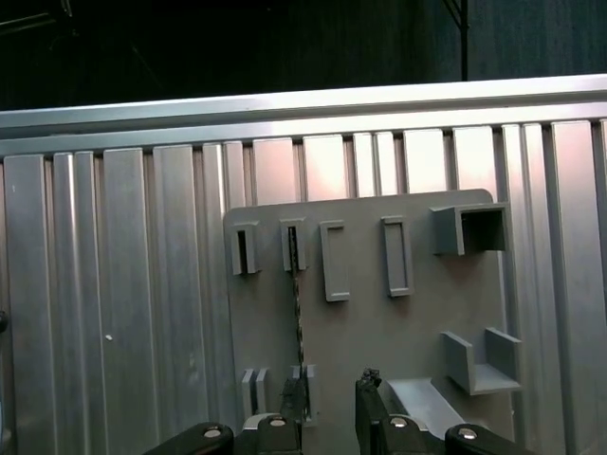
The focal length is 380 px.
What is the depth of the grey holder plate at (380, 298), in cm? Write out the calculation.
Actual size ≈ 20.6 cm
Edge pixels: (233, 335), (500, 314)
Size in pixels = √((500 − 233)² + (335 − 314)²) = 268 px
Distance = focal length × actual size ÷ size in pixels = 380 × 20.6 ÷ 268 = 29.2 cm
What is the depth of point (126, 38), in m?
1.133
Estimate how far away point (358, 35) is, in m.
1.135
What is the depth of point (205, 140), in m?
0.295
